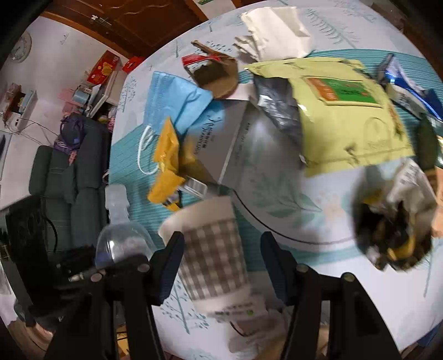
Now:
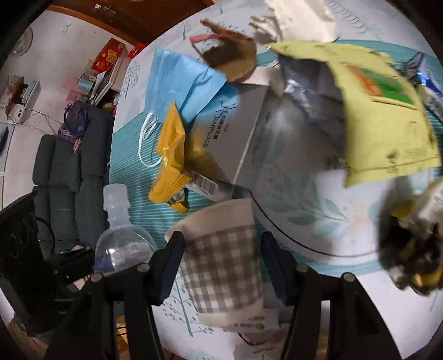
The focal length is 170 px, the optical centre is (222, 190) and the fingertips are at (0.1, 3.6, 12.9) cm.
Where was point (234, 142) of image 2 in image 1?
[219, 149]
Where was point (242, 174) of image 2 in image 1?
[226, 175]
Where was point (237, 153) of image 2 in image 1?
[221, 158]
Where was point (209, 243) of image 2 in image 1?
[196, 236]
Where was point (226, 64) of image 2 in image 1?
[213, 83]
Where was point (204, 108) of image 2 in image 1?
[194, 122]
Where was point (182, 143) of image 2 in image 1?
[176, 152]
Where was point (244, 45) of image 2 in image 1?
[228, 65]
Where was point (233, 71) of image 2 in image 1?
[219, 88]
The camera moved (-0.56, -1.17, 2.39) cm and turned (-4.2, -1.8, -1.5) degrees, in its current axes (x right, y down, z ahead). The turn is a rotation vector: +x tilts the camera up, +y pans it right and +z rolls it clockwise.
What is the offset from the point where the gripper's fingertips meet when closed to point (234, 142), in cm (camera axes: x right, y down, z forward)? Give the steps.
Same point in image 1: (219, 149)
Lens distortion: small
With the camera's turn undone = (219, 149) rotated by (4.2, 1.8, 1.5) degrees = (226, 136)
Parallax in x = 226 - 234 = -8 px, too small to triangulate
Depth ≈ 12.5 cm
Right of the camera = (x - centre x) × depth / focal length = (234 - 222) × 12.5 / 170 = 0.9 cm
Down from the camera = (y - centre y) × depth / focal length = (142 - 190) × 12.5 / 170 = -3.5 cm
From the fingertips = (right, down, depth) - fingertips = (0.9, -3.5, 12.5) - (0.1, 3.6, 12.9) = (0.8, -7.1, -0.4) cm
Would closing now pinch that exact spot? no
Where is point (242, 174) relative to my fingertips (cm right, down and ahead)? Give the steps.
Same point in image 1: (226, 175)
Lens distortion: too large to triangulate
Depth ≈ 13.0 cm
Right of the camera = (x - centre x) × depth / focal length = (242 - 222) × 13.0 / 170 = 1.5 cm
Down from the camera = (y - centre y) × depth / focal length = (174 - 190) × 13.0 / 170 = -1.2 cm
From the fingertips = (right, down, depth) - fingertips = (1.5, -1.2, 13.0) - (0.1, 3.6, 12.9) = (1.4, -4.8, 0.1) cm
Would closing now pinch that exact spot? no
